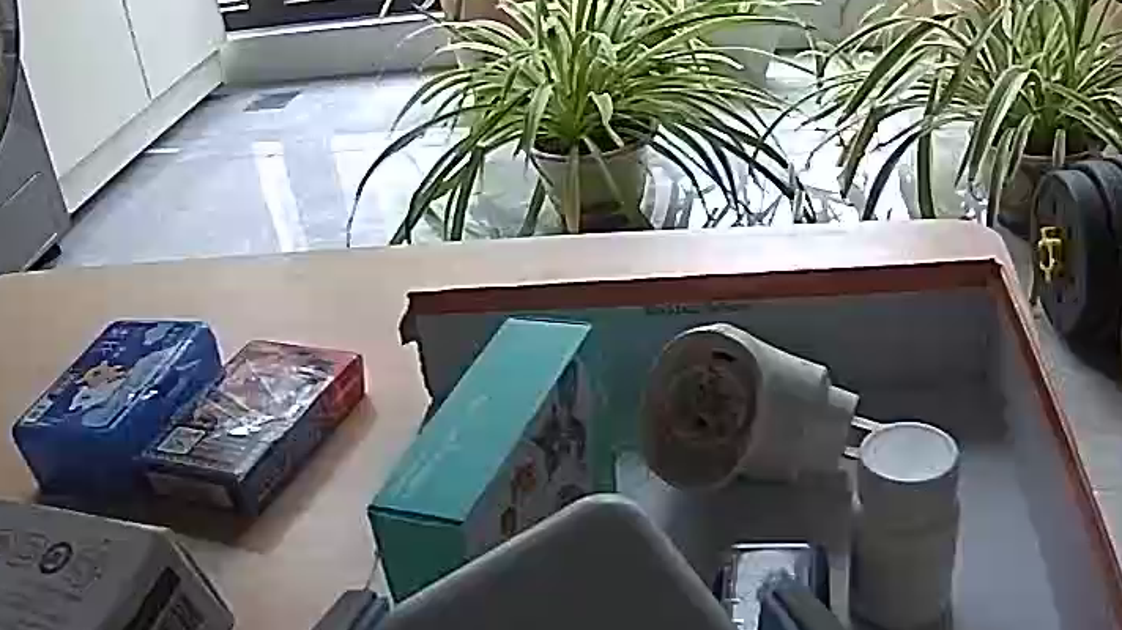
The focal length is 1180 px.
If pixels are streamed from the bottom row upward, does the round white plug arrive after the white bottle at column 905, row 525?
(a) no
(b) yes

(b) yes

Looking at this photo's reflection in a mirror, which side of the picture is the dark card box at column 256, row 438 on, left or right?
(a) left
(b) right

(b) right

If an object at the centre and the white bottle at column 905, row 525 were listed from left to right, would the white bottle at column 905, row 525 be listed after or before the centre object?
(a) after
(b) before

(a) after

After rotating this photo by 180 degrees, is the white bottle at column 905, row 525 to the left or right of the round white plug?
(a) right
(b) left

(b) left

